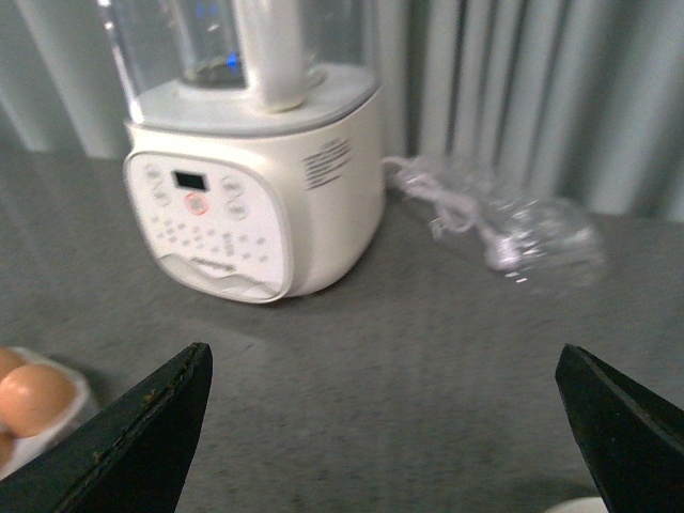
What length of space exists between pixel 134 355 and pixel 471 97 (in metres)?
0.430

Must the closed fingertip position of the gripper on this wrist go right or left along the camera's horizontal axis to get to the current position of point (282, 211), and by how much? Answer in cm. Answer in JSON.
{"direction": "left", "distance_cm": 5.1}

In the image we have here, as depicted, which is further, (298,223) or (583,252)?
(583,252)

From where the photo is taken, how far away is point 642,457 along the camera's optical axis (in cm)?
7.5

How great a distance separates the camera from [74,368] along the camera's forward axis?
35.0 centimetres

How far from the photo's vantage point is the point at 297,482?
0.264 meters

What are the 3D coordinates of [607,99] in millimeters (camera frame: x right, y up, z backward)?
(284, 174, -452)

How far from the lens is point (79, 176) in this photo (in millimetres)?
670

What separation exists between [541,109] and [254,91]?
32.1cm

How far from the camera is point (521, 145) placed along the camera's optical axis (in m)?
0.486

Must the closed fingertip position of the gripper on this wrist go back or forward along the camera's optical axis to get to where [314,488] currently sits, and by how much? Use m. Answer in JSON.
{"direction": "forward", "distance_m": 0.160}

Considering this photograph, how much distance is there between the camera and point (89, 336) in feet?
1.248

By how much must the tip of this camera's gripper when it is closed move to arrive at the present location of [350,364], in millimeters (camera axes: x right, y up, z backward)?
(-2, -59, -237)

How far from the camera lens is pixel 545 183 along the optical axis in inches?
19.67

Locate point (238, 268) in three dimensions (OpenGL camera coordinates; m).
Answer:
(-0.086, -0.006, -0.353)

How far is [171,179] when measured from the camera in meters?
0.324

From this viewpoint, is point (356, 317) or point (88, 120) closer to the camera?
point (356, 317)

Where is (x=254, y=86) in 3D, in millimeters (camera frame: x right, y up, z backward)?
(-63, 127, -305)

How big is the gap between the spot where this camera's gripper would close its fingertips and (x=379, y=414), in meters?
0.218

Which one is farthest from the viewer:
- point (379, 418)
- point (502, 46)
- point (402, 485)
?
point (502, 46)

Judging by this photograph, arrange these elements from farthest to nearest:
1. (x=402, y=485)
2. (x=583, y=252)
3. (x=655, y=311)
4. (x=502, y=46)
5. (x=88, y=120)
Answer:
(x=88, y=120) > (x=502, y=46) > (x=583, y=252) > (x=655, y=311) > (x=402, y=485)

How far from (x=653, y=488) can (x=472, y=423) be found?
231mm

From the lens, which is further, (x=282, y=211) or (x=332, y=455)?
(x=282, y=211)

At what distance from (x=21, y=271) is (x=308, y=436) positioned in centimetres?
39.3

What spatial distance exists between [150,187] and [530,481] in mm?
342

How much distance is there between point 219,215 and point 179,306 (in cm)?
12.8

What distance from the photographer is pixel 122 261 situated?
473 mm
